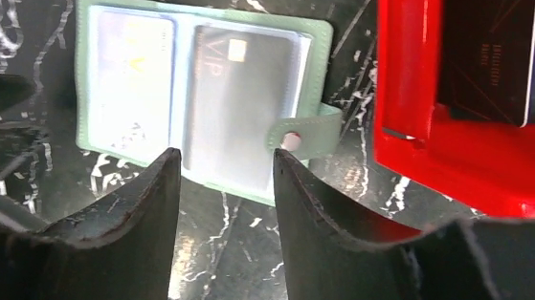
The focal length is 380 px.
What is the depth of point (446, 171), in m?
0.13
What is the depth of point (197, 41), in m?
0.20
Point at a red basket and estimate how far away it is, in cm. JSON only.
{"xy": [479, 162], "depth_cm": 12.9}
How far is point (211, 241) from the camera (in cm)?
24.4
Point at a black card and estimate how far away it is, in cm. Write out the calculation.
Position in the image: (244, 75)
Opposite edges: (232, 181), (249, 32)
Span in the image = sqrt((249 - 232)^2 + (181 - 32)^2) = 150 px
Actual span ≈ 8.4 cm
Depth = focal length * actual span / span in the image = 380 * 8.4 / 150 = 21.3 cm
